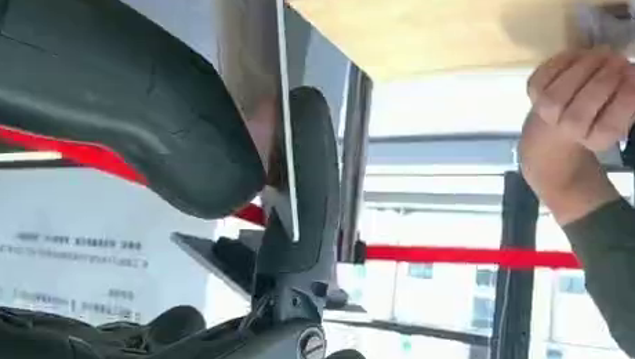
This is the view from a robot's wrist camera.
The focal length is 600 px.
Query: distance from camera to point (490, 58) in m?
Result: Somewhere near 0.63 m.
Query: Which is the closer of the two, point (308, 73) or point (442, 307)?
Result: Point (308, 73), I think.
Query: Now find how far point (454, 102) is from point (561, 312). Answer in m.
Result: The distance is about 1.28 m.
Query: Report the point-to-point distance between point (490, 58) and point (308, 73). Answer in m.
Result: Somewhere around 0.82 m.
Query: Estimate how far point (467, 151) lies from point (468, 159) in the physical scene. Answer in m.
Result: 0.05 m or so.
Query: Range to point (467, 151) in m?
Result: The depth is 3.33 m.
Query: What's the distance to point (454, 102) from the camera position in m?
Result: Close to 2.86 m.
